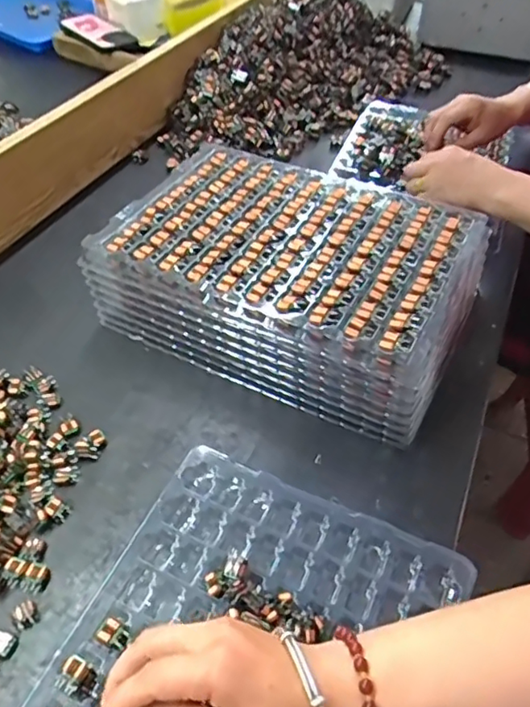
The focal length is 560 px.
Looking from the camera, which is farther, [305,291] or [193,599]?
[305,291]

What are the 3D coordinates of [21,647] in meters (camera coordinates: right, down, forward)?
(-0.166, 0.200, 0.382)

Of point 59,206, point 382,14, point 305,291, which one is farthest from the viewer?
point 382,14

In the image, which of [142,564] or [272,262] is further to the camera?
[272,262]

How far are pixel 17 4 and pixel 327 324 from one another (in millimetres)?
1206

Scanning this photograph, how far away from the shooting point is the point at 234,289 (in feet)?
1.616

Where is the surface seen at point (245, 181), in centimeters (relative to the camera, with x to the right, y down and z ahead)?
(-2.2, -19.0, 62.1)

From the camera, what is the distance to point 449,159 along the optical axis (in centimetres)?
66.9

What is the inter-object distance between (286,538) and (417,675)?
0.444ft

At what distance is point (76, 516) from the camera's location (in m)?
0.447

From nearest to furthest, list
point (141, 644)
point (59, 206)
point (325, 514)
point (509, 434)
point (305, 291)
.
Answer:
point (141, 644), point (325, 514), point (305, 291), point (59, 206), point (509, 434)

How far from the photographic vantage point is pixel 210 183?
2.018 feet

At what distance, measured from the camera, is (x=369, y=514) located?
444mm

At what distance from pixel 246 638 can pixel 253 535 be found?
0.397ft

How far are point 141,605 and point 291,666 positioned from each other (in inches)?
5.42

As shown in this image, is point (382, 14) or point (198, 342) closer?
point (198, 342)

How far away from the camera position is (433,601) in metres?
0.395

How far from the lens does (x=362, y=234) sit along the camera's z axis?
21.52 inches

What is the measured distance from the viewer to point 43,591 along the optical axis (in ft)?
1.335

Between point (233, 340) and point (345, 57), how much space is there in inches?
27.44

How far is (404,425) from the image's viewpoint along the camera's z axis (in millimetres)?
473

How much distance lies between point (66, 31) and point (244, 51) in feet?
1.324

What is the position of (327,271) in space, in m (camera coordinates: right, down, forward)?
(0.057, -0.074, 0.511)
